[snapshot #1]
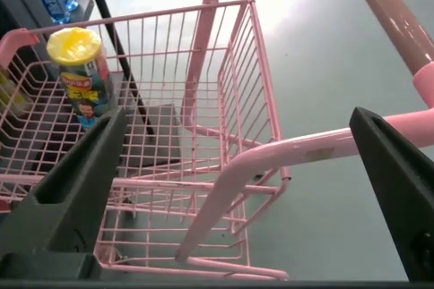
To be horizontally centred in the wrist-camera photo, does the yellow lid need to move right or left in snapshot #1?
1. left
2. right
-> 2
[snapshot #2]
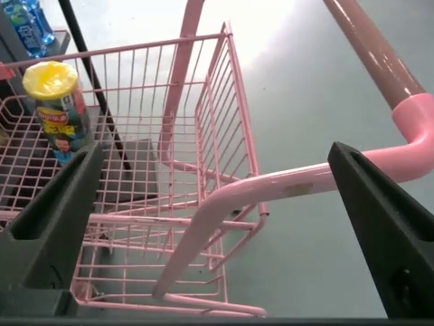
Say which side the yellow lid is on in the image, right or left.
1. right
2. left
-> 2
